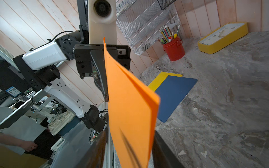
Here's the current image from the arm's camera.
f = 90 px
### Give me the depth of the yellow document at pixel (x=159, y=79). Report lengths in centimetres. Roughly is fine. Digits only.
53

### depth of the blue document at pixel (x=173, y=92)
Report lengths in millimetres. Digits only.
404

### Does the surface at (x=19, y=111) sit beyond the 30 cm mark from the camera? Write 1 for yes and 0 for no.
1

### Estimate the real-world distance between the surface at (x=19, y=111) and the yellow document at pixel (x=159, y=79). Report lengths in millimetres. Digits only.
1047

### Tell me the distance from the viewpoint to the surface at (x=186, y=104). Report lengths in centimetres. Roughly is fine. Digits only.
33

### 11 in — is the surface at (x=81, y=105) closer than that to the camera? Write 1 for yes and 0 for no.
0

